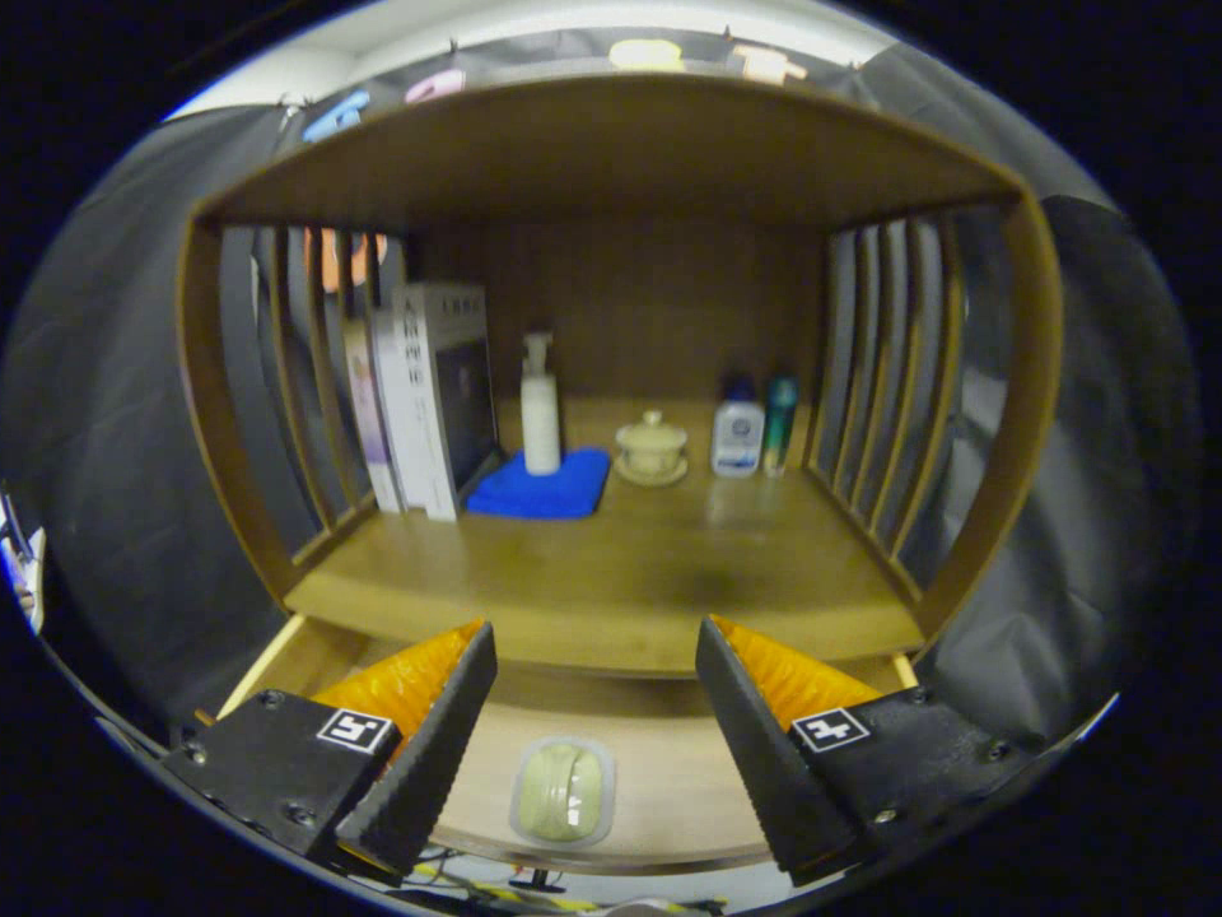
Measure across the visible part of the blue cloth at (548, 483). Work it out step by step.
Actual size ≈ 13.9 cm
Edges: (479, 483), (603, 483)
Size in pixels = 603 - 479 = 124 px
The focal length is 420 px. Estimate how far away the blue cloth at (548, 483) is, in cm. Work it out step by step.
Distance = focal length · actual size / size in pixels = 420 · 13.9 / 124 = 47.1 cm
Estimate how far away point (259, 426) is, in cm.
83.9
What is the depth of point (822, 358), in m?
0.445
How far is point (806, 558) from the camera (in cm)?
34.1
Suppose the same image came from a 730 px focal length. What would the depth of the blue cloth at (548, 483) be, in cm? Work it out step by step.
Distance = focal length · actual size / size in pixels = 730 · 13.9 / 124 = 81.8 cm
